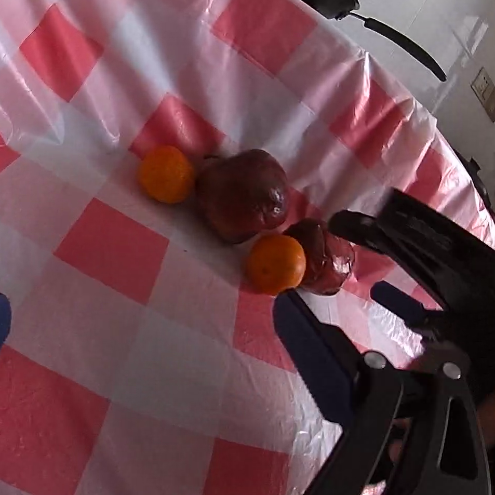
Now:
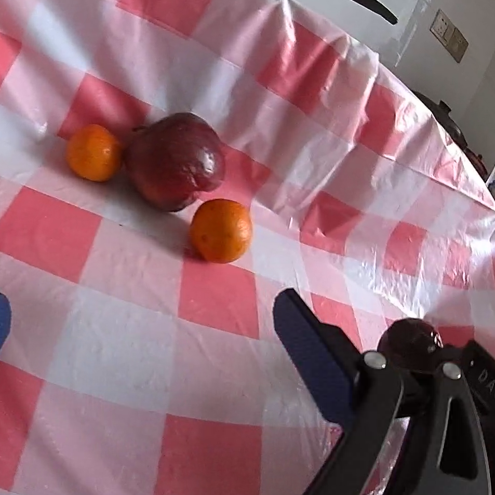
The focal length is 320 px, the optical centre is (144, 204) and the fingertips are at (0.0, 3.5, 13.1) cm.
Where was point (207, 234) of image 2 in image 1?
[268, 267]
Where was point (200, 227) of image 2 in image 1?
[259, 260]
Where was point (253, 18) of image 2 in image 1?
[336, 69]
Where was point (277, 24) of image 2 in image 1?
[357, 78]
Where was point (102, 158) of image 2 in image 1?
[177, 182]
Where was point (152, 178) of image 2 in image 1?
[224, 210]
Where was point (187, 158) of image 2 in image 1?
[261, 196]
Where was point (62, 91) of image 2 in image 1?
[139, 105]
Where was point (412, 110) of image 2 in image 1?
[455, 175]
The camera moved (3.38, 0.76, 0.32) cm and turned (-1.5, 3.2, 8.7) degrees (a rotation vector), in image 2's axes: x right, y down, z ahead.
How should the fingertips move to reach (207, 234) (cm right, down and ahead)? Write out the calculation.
Match in image 1: (268, 267)
Lens distortion: too large to triangulate
Depth by eye ≈ 19.5 cm
Right of the camera ≈ 4.0 cm
Down from the camera ≈ 1.9 cm
Offset = (right, down, depth) − fingertips = (4.0, 1.9, 19.5) − (0.0, 3.5, 13.1) = (4.0, -1.6, 6.4) cm
Between the fingers? no
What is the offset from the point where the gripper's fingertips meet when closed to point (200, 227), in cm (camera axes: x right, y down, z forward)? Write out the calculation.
Match in image 1: (259, 260)
Lens distortion: too large to triangulate
Depth by eye ≈ 19.8 cm
Right of the camera = (x − centre x) × depth / focal length = (200 − 144) × 19.8 / 320 = 3.5 cm
Down from the camera = (y − centre y) × depth / focal length = (227 − 204) × 19.8 / 320 = 1.4 cm
Offset = (right, down, depth) − fingertips = (3.5, 1.4, 19.8) − (0.0, 3.5, 13.1) = (3.5, -2.1, 6.7) cm
Between the fingers? no
